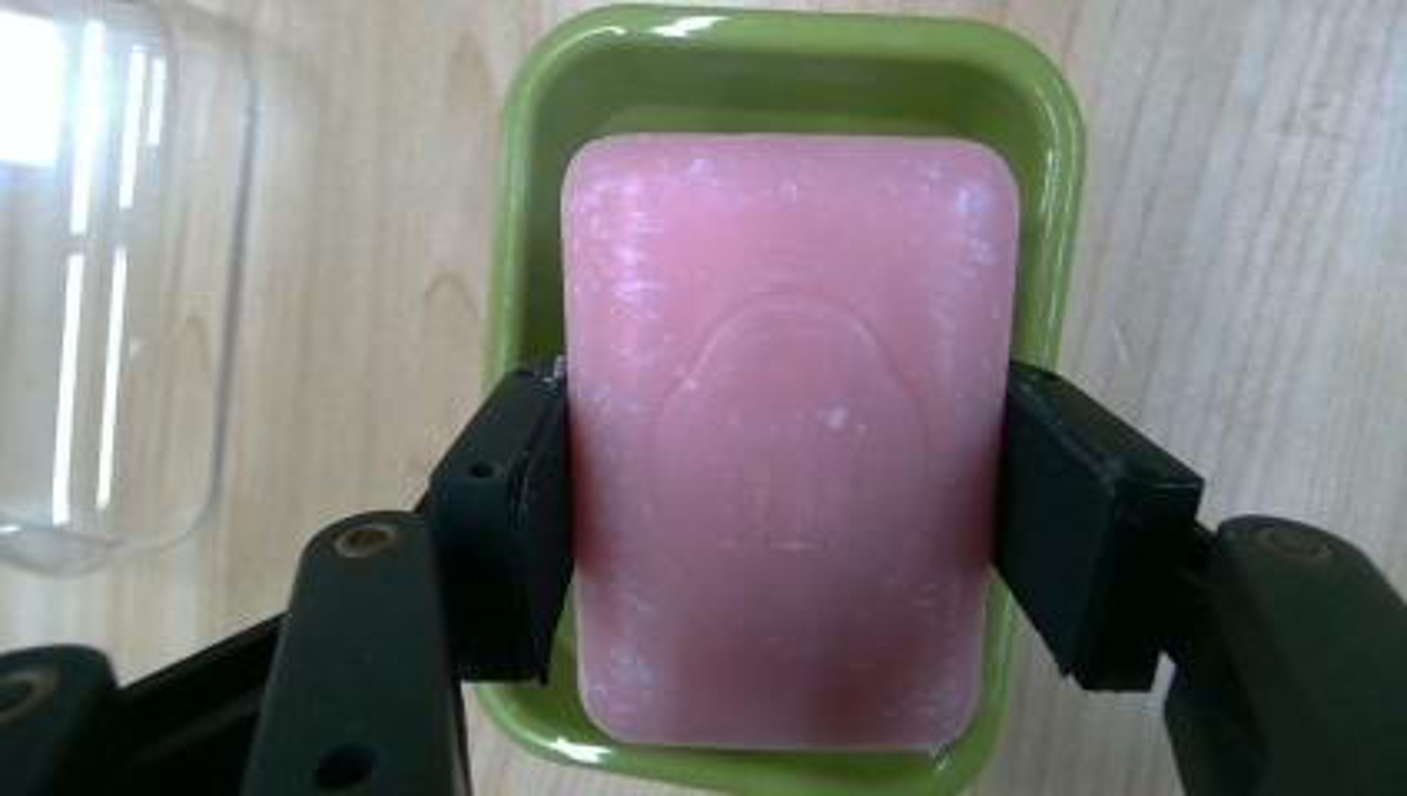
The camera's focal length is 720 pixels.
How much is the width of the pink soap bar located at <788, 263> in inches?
1.8in
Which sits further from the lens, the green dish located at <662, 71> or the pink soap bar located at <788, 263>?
the green dish
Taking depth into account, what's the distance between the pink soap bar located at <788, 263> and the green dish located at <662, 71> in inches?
2.5in
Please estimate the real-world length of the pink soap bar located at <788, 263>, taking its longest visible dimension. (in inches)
2.6in
